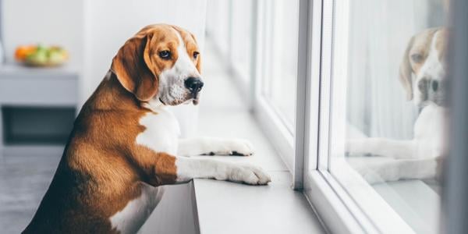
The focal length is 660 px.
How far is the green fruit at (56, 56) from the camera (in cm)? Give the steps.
Endpoints: (49, 57), (66, 57)
Actual size ~ 10.1 cm
Apparent size = 66 - 49 = 17 px
Distance = focal length * actual size / apparent size = 660 * 10.1 / 17 = 392.1 cm
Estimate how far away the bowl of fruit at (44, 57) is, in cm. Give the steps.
Endpoints: (14, 54), (68, 57)
Actual size ~ 31.0 cm
Apparent size = sqrt((68 - 14)**2 + (57 - 54)**2) = 54 px
Distance = focal length * actual size / apparent size = 660 * 31.0 / 54 = 378.9 cm
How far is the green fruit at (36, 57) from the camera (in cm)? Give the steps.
Endpoints: (25, 58), (47, 58)
Actual size ~ 12.4 cm
Apparent size = 47 - 25 = 22 px
Distance = focal length * actual size / apparent size = 660 * 12.4 / 22 = 372.0 cm
